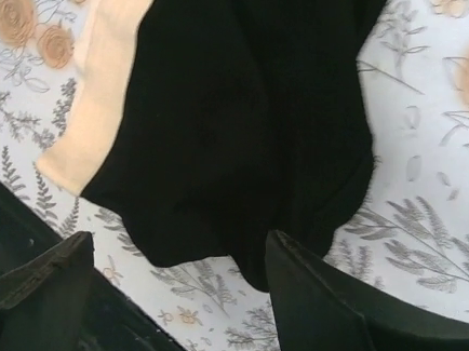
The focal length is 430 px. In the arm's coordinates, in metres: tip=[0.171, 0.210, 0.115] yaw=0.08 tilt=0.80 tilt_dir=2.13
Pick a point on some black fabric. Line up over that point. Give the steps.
Black fabric: at (243, 138)
Spot straight below the gripper: (244, 200)
Gap right in the image ≈ -0.001 m
Gap up in the image ≈ 0.031 m
Image right, in the arm's axes = (cos(yaw), sin(yaw)) = (cos(0.08), sin(0.08)) = (0.997, 0.080)
Image up, in the arm's axes = (-sin(yaw), cos(yaw)) = (-0.080, 0.997)
Move = gap right × image right + gap up × image up = -0.001 × (0.997, 0.080) + 0.031 × (-0.080, 0.997) = (-0.003, 0.031) m
New position = tip + move = (0.171, 0.210) + (-0.003, 0.031) = (0.168, 0.241) m
Length of the move = √((-0.003)² + 0.031²) = 0.031 m
Lined up to begin with (within 0.02 m)? 0.031 ≥ 0.02, so no
